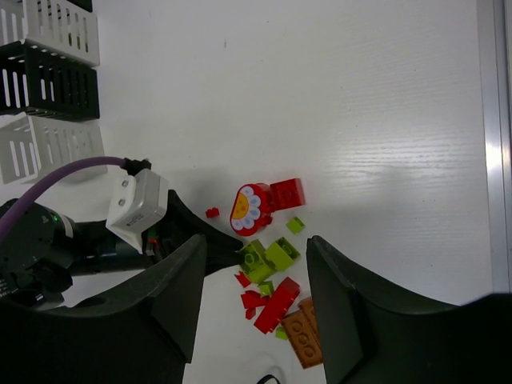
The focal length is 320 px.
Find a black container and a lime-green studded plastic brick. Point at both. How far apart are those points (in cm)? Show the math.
Black container: at (45, 84), depth: about 40.7 cm
Lime-green studded plastic brick: at (282, 252), depth: about 35.4 cm
Difference across the image: about 37.1 cm
Depth difference = 40.7 - 35.4 = 5.3 cm
Total distance = sqrt(difference across the image^2 + depth difference^2) = sqrt(37.1^2 + 5.3^2) = 37.5 cm
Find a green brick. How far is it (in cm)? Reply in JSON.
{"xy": [266, 287], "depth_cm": 38.9}
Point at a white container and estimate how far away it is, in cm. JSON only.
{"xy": [56, 26], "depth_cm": 41.5}
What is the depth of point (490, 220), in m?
0.30
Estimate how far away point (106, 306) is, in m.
0.07
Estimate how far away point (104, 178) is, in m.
0.49
